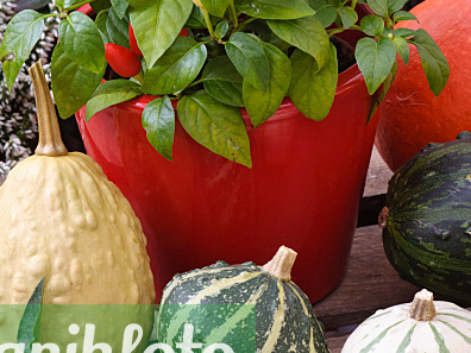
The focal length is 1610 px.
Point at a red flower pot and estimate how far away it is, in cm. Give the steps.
Pixel: (240, 196)
Endpoints: (110, 178), (363, 186)
Size in pixels = sqrt((363 - 110)**2 + (186 - 178)**2) = 253 px
Actual size ~ 13.3 cm
Depth = focal length * actual size / size in pixels = 1610 * 13.3 / 253 = 84.6 cm
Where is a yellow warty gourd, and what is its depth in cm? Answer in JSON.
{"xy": [62, 251], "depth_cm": 79.2}
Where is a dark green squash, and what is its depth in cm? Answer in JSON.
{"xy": [249, 333], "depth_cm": 76.6}
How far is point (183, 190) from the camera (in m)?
0.835
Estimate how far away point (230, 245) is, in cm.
85.2
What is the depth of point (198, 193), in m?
0.834
